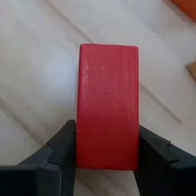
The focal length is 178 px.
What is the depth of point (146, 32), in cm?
12.3
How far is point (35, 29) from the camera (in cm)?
11.5
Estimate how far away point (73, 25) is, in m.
0.118
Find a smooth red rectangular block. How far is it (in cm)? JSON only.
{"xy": [109, 103], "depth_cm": 8.6}
